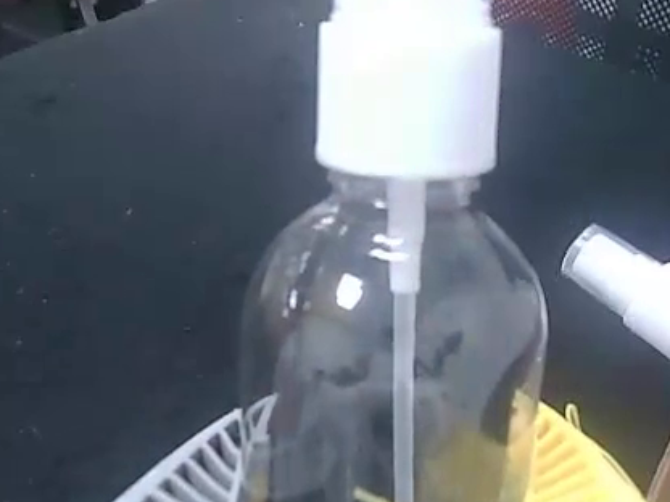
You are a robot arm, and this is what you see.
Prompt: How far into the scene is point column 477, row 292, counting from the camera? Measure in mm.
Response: 91

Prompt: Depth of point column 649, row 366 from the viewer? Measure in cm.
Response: 25.8

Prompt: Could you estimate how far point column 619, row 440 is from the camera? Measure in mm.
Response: 236

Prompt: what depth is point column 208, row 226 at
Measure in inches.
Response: 12.9

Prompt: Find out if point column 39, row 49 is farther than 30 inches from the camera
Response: No.

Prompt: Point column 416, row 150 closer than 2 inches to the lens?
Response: No.

